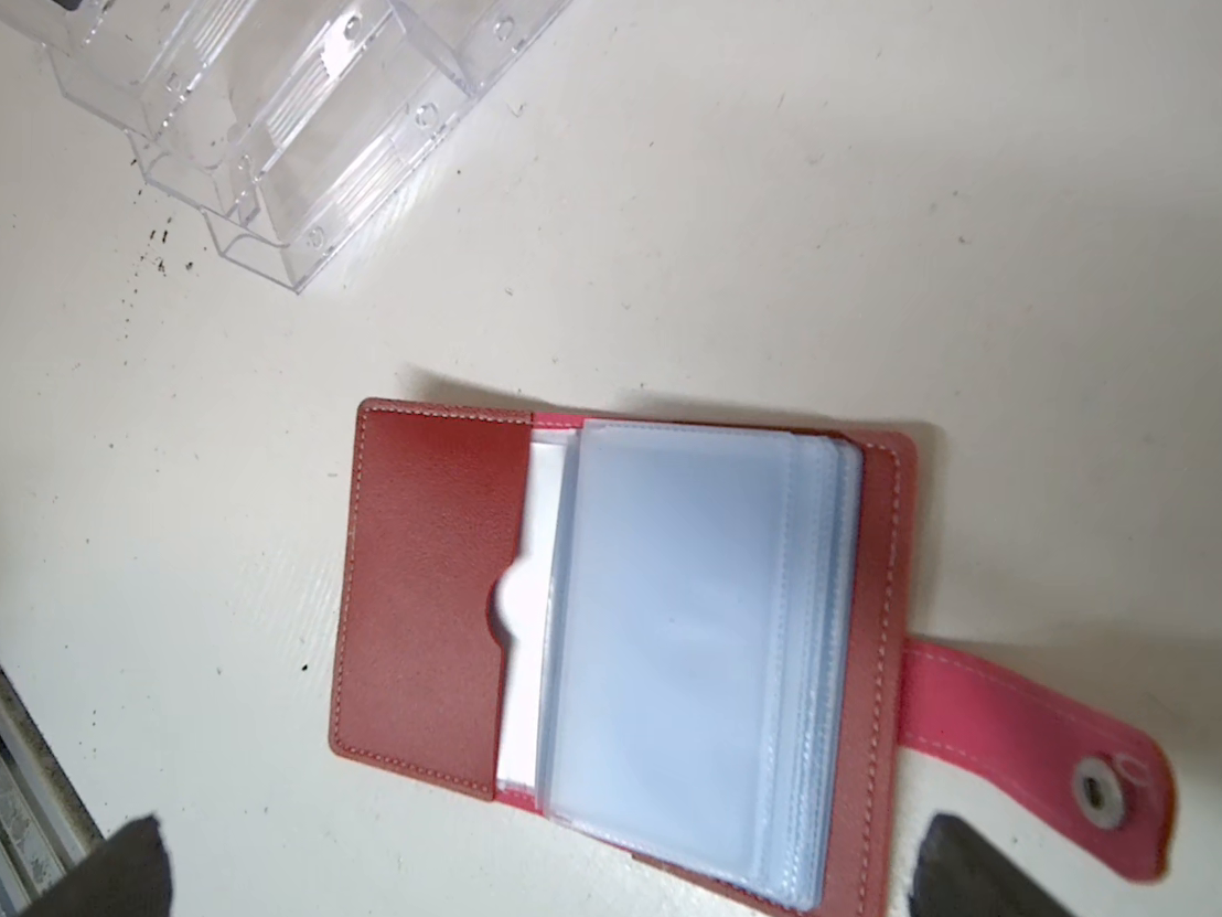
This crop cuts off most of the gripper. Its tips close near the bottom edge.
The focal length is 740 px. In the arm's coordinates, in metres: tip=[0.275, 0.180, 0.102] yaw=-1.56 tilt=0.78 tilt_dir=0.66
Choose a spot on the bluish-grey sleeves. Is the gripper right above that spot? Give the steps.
Bluish-grey sleeves: pixel (693, 644)
Going straight down, the gripper lands at: (734, 732)
Gap right in the image ≈ -0.009 m
Gap up in the image ≈ 0.018 m
Image right, in the arm's axes = (cos(yaw), sin(yaw)) = (cos(-1.56), sin(-1.56)) = (0.011, -1.000)
Image up, in the arm's axes = (-sin(yaw), cos(yaw)) = (1.000, 0.011)
Move = gap right · image right + gap up · image up = -0.009 · (0.011, -1.000) + 0.018 · (1.000, 0.011) = (0.018, 0.009) m
Goal = tip + move = (0.275, 0.180) + (0.018, 0.009) = (0.293, 0.189) m
Length of the move = √(0.018² + 0.009²) = 0.02012 m
Lined up (within 0.02 m)? 0.02012 ≥ 0.02, so no
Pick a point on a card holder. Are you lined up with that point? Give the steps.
Card holder: pixel (428, 600)
Going straight down, the gripper lands at: (734, 732)
Gap right in the image ≈ -0.085 m
Gap up in the image ≈ 0.025 m
Image right, in the arm's axes = (cos(yaw), sin(yaw)) = (cos(-1.56), sin(-1.56)) = (0.011, -1.000)
Image up, in the arm's axes = (-sin(yaw), cos(yaw)) = (1.000, 0.011)
Move = gap right · image right + gap up · image up = -0.085 · (0.011, -1.000) + 0.025 · (1.000, 0.011) = (0.024, 0.085) m
Goal = tip + move = (0.275, 0.180) + (0.024, 0.085) = (0.299, 0.265) m
Length of the move = √(0.024² + 0.085²) = 0.088 m
Lined up (within 0.02 m)? 0.088 ≥ 0.02, so no
